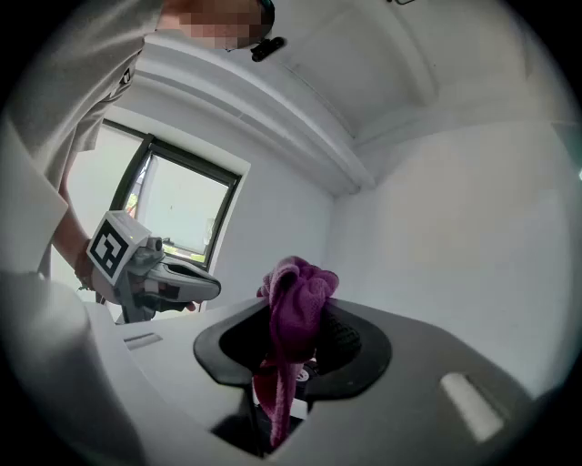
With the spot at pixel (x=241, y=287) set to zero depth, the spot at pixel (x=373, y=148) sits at 50.4 cm.
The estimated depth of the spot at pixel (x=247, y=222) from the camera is 101.0 cm.
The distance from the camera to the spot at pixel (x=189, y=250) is 122.2 cm.
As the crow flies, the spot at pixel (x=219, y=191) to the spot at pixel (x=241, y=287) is 90.2 cm.
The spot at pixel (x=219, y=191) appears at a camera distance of 121.5 cm.
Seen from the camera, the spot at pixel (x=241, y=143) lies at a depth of 98.4 cm.
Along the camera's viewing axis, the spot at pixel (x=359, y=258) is 116.3 cm out.
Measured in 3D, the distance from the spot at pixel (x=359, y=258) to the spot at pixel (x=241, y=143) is 142.7 cm.
